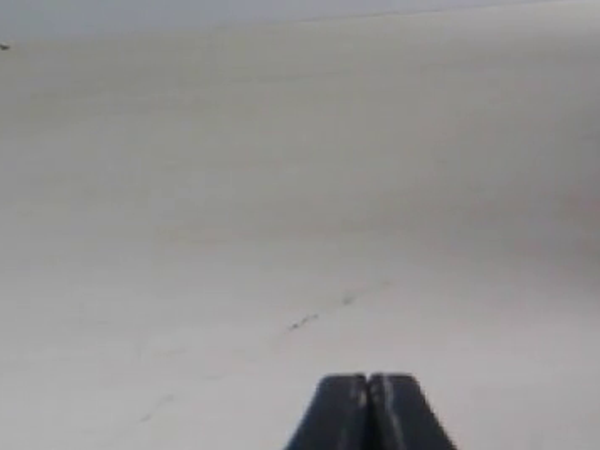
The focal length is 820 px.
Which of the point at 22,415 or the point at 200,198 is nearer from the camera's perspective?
the point at 22,415

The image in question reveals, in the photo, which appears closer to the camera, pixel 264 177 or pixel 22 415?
pixel 22 415

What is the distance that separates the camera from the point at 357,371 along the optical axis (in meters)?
0.357

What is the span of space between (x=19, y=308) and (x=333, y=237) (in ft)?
0.522

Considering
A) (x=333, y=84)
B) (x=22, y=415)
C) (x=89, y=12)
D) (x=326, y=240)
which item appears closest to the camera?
(x=22, y=415)

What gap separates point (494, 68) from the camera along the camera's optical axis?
579 millimetres

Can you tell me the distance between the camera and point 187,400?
1.167 feet

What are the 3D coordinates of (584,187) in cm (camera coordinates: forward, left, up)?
(45.1, -15.8, 2.1)

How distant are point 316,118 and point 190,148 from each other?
0.277 feet

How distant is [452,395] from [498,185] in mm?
160

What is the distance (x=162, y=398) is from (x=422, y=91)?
0.978 feet

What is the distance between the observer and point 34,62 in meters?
0.662

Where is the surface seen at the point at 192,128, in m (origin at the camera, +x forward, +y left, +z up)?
(0.552, 0.071, 0.064)

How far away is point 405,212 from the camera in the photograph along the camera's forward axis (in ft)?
1.475

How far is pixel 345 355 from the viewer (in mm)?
366

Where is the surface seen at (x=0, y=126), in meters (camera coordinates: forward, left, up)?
(0.578, 0.201, 0.067)

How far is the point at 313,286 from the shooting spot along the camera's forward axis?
0.407 metres

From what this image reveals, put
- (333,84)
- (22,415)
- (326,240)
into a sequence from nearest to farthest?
(22,415) → (326,240) → (333,84)

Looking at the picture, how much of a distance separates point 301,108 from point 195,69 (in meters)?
0.108

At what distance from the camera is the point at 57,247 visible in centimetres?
45.7

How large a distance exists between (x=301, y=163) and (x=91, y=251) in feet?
0.434

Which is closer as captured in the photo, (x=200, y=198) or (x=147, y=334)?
(x=147, y=334)

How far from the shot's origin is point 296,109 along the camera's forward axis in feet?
1.836
